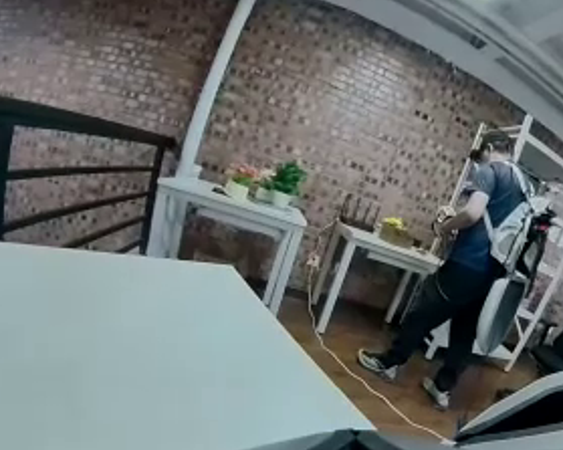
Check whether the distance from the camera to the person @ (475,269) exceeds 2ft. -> Yes.
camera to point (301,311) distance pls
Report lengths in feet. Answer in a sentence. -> The z-distance from the camera to point (301,311) is 7.5ft.
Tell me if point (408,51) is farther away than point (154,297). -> Yes.
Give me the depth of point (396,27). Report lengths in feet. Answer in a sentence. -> The distance between the lens and point (396,27) is 7.3ft.
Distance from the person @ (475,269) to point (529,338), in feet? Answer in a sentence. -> The direct distance between point (529,338) and the person @ (475,269) works out to 6.8ft.
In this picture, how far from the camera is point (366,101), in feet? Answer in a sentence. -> The distance between the lens and point (366,101) is 7.7ft.
